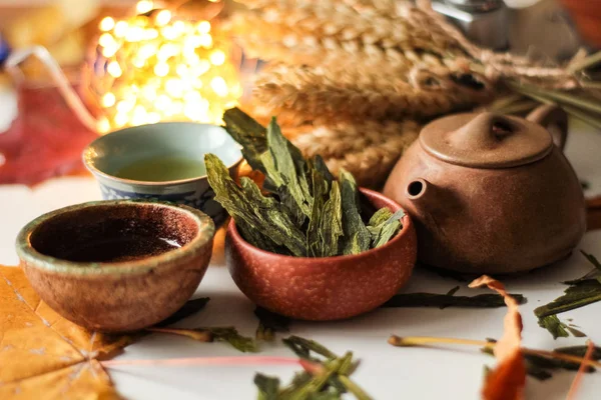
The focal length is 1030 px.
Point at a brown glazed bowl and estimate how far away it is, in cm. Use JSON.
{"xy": [117, 260], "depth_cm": 38.3}
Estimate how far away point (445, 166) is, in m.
0.410
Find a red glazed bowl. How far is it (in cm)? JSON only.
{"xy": [324, 273], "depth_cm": 36.8}
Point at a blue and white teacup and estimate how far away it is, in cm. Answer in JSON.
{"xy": [161, 146], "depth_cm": 46.9}
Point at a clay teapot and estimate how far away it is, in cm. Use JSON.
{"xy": [492, 192], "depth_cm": 40.2}
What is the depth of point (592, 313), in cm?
39.6
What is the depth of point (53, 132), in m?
0.580
